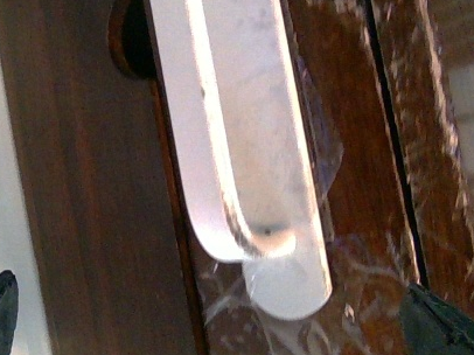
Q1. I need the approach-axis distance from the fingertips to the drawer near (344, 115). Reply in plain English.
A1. Around 4.8 centimetres forward.

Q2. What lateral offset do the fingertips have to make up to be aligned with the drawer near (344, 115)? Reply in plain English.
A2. Roughly 4.1 centimetres to the right for the drawer near (344, 115).

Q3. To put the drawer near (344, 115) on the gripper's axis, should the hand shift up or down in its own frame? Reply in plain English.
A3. For pointing at the drawer near (344, 115), the required vertical shift in the gripper frame is up.

